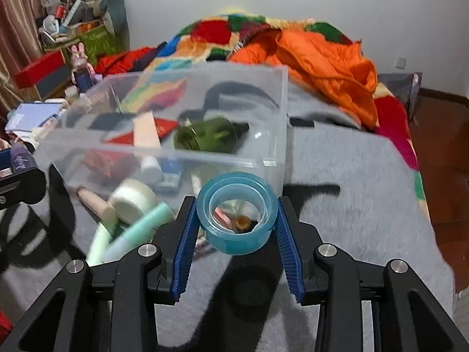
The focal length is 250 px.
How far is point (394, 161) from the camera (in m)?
0.254
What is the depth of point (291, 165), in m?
0.247
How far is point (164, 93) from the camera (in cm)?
32.0
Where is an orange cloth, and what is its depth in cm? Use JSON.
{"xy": [336, 69], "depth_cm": 51.0}
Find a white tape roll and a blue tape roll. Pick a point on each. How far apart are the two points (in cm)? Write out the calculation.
White tape roll: at (132, 199), depth ≈ 18.5 cm
Blue tape roll: at (231, 185), depth ≈ 12.2 cm
Difference in the image plane ≈ 8.6 cm
Depth difference = 18.5 − 12.2 = 6.3 cm
Straight-line distance = √(difference in the image plane² + depth difference²) = √(8.6² + 6.3²) = 10.7 cm
